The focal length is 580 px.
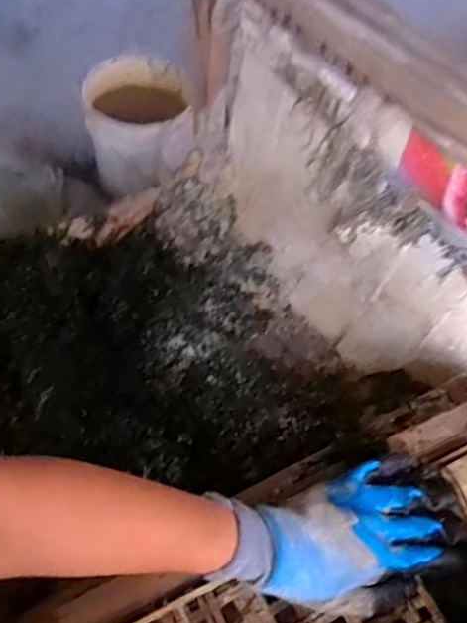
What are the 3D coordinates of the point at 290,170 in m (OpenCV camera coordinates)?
(0.073, -0.185, 0.793)

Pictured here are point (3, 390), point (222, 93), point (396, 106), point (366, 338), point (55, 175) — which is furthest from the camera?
point (55, 175)

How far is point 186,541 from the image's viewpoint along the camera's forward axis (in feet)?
1.277

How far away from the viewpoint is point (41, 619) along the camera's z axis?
0.457 metres

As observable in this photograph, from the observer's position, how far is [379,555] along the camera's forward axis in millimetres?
435

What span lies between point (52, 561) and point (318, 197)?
0.552m

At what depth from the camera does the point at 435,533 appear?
0.461 meters

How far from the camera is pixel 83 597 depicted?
1.505 ft

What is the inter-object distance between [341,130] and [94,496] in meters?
0.517

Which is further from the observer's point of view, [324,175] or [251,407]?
[324,175]

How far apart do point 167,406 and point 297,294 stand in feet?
0.872

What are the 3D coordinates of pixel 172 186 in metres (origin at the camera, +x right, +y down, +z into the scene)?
(-0.096, -0.191, 0.918)

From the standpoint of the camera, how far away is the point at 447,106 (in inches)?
24.71

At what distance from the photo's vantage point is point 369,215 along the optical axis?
2.252ft

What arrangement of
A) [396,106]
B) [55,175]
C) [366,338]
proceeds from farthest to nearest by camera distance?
1. [55,175]
2. [366,338]
3. [396,106]

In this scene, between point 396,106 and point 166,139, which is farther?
point 166,139

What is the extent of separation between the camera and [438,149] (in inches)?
24.49

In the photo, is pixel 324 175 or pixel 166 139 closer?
pixel 324 175

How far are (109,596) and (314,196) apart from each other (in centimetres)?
52.9

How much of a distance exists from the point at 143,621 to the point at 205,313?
420mm

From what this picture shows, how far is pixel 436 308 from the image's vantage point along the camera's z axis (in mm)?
643

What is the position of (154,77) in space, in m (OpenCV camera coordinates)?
(-0.223, -0.646, 1.671)

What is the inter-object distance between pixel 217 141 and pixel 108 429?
481 mm
